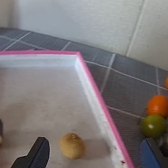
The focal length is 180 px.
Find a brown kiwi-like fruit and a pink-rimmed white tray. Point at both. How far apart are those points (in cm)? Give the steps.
Brown kiwi-like fruit: at (72, 145), depth ≈ 17.6 cm
Pink-rimmed white tray: at (107, 119), depth ≈ 20.6 cm
Gap across the image ≈ 4.4 cm
Depth gap = 20.6 - 17.6 = 3.0 cm
Distance = √(gap across the image² + depth gap²) = √(4.4² + 3.0²) = 5.3 cm
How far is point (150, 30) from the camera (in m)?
0.368
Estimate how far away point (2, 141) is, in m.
0.180
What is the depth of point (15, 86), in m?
0.253
